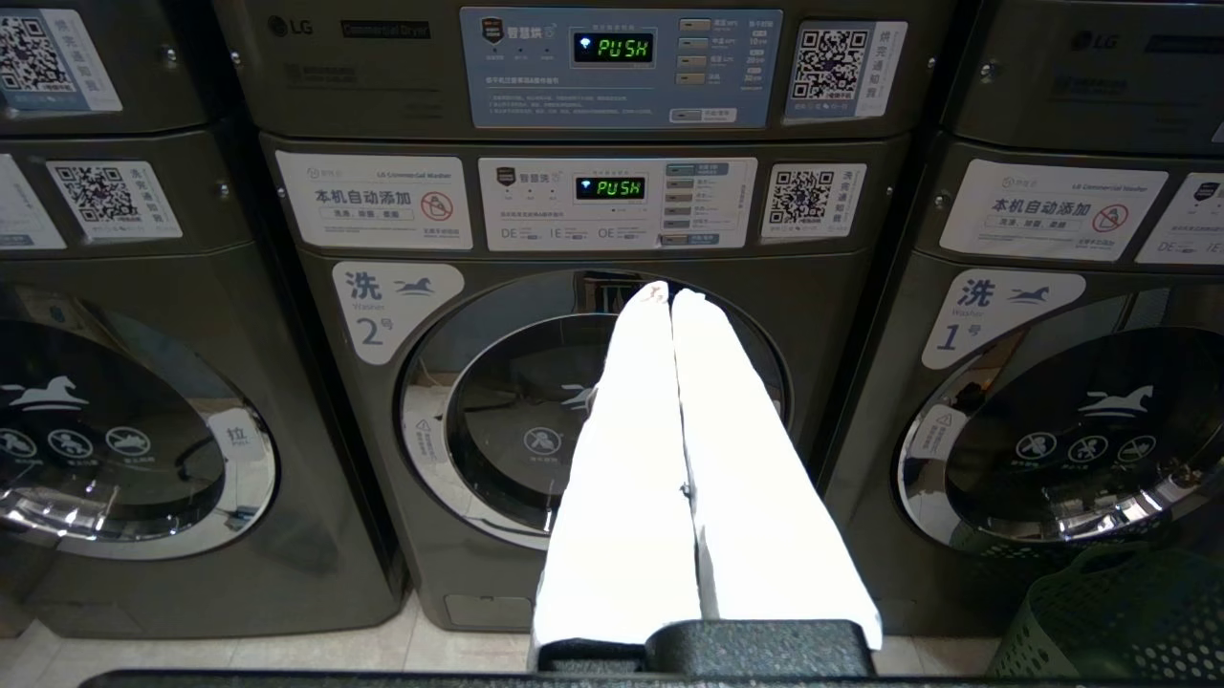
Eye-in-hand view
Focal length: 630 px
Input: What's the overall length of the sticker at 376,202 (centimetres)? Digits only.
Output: 18.3
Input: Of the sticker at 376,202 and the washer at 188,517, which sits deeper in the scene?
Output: washer
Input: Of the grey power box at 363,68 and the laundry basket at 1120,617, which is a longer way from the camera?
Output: laundry basket
